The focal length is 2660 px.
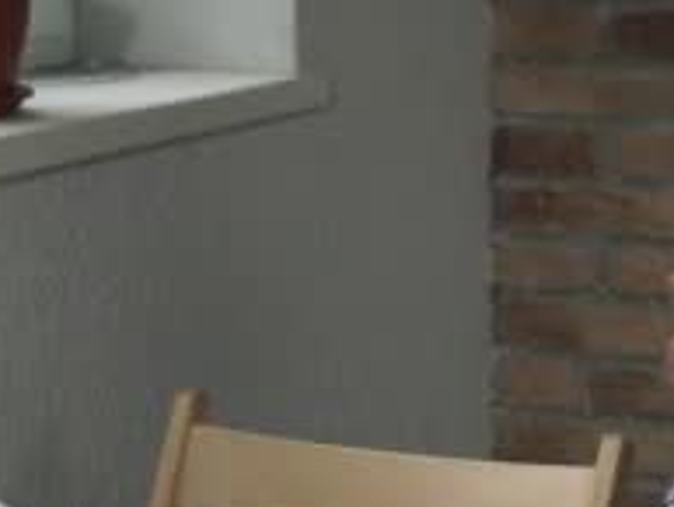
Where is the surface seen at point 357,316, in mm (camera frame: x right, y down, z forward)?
(23, 70, 2959)

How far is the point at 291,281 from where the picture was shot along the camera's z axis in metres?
2.83

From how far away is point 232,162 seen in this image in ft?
8.88

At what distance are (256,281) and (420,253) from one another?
36 centimetres

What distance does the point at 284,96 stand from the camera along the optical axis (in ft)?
9.12

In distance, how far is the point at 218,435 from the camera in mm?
2130

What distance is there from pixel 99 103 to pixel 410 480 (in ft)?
2.25

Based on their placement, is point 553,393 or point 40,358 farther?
point 553,393

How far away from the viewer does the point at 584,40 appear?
3.10m

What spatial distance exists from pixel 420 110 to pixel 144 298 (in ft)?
1.93

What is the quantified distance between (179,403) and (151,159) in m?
0.48

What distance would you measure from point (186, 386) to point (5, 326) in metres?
0.32

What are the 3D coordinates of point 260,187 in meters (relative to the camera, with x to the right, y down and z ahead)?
(-0.08, -0.07, 2.76)

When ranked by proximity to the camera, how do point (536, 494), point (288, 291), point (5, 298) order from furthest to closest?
point (288, 291) → point (5, 298) → point (536, 494)

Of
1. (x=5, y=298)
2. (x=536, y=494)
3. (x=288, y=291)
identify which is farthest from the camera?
(x=288, y=291)

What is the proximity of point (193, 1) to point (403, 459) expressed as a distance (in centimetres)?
93

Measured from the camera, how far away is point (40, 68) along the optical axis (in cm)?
283

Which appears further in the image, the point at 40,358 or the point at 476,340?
the point at 476,340

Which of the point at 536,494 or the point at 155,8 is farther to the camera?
the point at 155,8

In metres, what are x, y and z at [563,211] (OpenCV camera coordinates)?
(0.27, -0.05, 3.14)

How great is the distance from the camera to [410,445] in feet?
10.2

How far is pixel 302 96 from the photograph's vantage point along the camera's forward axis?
9.24ft

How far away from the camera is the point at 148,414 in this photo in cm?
260
